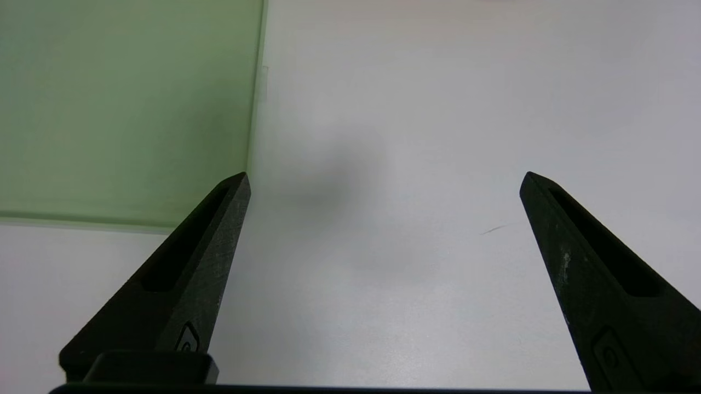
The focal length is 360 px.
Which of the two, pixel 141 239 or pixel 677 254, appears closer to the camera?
pixel 141 239

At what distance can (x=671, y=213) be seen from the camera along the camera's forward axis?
0.305m

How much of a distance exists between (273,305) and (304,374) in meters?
0.056

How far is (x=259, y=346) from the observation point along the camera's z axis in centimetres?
26.1

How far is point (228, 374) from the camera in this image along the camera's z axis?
0.257 m

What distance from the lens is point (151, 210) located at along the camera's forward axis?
266 mm

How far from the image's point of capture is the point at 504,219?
0.291m

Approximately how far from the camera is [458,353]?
0.896 feet

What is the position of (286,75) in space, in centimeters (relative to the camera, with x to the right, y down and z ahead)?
(-5.5, -10.2, 29.1)

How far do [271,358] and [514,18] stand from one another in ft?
1.156

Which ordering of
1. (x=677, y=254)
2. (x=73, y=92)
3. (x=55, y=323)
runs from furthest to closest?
(x=677, y=254) → (x=73, y=92) → (x=55, y=323)

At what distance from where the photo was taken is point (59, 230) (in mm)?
260

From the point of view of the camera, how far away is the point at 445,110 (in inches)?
11.78

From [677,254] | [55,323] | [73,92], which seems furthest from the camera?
[677,254]

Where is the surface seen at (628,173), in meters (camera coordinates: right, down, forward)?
(0.240, -0.022, 0.306)

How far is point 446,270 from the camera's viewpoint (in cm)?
28.1

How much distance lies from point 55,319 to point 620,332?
1.075 feet

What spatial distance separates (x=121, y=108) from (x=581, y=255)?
0.314 metres

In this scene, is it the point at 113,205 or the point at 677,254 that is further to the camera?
the point at 677,254

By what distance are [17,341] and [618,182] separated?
48.2cm

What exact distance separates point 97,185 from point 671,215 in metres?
0.470

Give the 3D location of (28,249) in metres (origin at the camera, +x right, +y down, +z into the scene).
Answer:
(-0.236, 0.036, 0.256)
